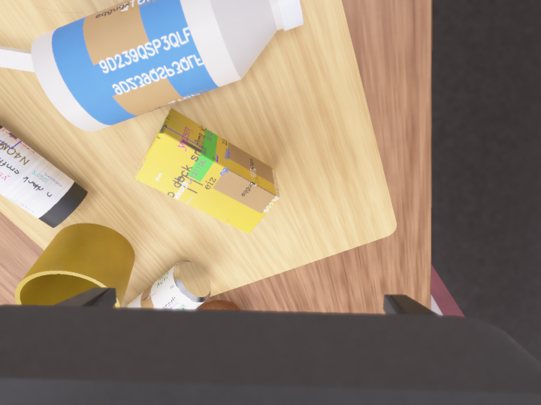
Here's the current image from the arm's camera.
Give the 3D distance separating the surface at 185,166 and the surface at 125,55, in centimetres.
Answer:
About 9.2 centimeters.
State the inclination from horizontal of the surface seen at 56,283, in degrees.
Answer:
About 88 degrees.
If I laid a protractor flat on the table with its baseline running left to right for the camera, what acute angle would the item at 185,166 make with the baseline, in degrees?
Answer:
About 36 degrees.
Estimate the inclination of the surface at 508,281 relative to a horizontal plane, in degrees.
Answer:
About 90 degrees.
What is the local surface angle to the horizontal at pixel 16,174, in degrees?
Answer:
About 36 degrees.
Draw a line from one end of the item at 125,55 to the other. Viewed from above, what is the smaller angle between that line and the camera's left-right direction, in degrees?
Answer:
About 18 degrees.
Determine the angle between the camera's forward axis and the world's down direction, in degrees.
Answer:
About 35 degrees.
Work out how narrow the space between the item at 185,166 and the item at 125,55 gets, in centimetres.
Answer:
About 1.3 centimeters.
